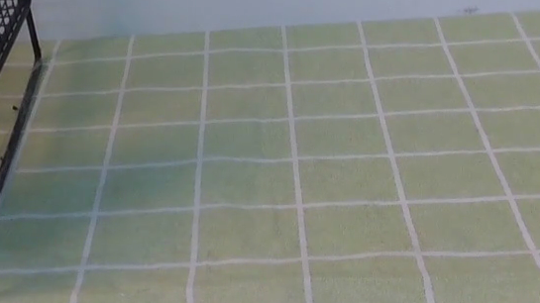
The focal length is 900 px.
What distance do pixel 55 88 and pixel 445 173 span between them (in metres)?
0.24

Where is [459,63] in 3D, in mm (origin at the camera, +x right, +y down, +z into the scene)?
(110, -51, 531)

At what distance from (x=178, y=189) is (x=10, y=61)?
0.18 metres

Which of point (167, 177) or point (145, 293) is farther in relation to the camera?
point (167, 177)

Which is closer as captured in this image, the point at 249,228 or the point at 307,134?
the point at 249,228

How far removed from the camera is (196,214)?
1.371 ft

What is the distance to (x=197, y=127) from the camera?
485mm

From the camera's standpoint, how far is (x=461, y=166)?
442mm

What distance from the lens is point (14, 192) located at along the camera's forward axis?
440 mm

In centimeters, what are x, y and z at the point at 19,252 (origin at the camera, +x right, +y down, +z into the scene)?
(-11.3, 4.5, 39.9)

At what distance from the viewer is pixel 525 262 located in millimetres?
381

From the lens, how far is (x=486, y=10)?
1.935 ft

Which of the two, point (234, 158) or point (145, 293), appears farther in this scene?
point (234, 158)

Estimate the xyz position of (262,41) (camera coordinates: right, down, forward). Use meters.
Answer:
(-0.005, -0.070, 0.571)

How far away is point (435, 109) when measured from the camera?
1.608 feet

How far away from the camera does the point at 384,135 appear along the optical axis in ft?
1.54

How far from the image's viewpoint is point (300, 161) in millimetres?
452

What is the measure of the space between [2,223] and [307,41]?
235 mm

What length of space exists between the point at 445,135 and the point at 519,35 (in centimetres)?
12.6

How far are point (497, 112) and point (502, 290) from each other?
14.1 centimetres

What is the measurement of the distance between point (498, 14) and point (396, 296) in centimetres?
27.8

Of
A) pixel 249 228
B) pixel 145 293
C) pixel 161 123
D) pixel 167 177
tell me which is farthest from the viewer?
pixel 161 123

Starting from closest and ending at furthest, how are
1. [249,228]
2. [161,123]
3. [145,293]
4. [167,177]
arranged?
[145,293]
[249,228]
[167,177]
[161,123]
